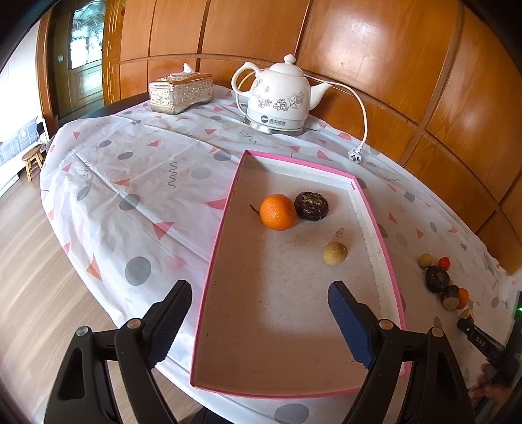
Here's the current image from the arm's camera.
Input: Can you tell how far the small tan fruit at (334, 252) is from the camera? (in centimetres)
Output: 19.6 cm
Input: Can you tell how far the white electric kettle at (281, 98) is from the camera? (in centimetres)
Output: 35.8 cm
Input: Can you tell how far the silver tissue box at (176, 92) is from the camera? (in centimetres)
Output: 39.8 cm
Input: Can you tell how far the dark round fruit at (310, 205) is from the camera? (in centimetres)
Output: 23.6 cm
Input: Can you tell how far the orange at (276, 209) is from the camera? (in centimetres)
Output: 20.4 cm
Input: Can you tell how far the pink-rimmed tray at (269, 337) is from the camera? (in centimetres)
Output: 15.0 cm
